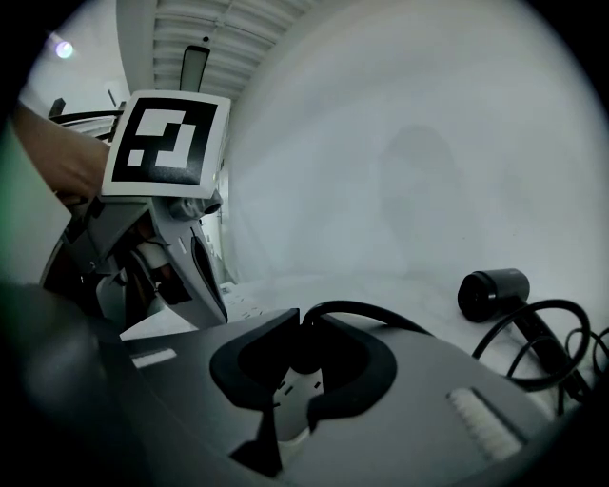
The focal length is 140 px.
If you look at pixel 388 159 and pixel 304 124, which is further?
pixel 304 124

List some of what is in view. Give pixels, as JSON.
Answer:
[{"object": "hair dryer", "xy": [495, 290]}, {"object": "cord", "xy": [381, 313]}, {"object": "black plug", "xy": [303, 357]}]

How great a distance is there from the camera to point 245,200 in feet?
3.803

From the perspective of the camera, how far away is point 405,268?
31.5cm

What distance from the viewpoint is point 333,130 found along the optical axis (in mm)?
422

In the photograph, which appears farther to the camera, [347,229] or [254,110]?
[254,110]

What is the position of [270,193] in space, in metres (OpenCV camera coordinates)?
(-0.202, -0.277, 0.802)

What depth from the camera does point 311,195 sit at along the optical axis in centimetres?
54.7

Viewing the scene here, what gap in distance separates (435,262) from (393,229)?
128 mm

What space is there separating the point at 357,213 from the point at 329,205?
0.111 metres

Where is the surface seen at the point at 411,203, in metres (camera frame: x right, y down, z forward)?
(0.253, -0.090, 0.290)

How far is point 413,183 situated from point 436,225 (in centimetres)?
11.2

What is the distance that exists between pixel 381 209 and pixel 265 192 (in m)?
0.715

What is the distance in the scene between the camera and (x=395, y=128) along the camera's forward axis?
0.909 ft

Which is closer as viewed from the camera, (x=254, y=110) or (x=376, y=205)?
(x=376, y=205)

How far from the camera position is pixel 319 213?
1.730ft

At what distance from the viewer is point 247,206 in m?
1.137

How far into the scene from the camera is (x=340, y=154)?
16.58 inches
